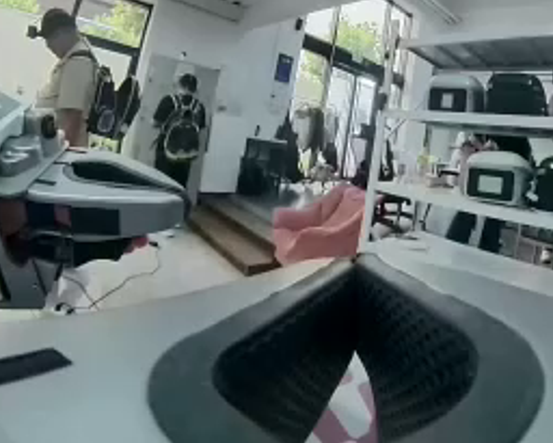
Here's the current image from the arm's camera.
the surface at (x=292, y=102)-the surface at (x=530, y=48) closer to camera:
surface at (x=530, y=48)
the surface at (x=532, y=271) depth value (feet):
5.1
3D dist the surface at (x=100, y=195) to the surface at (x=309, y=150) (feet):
18.0
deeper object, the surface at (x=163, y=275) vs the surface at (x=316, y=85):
surface at (x=316, y=85)
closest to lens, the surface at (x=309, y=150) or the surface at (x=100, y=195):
surface at (x=100, y=195)
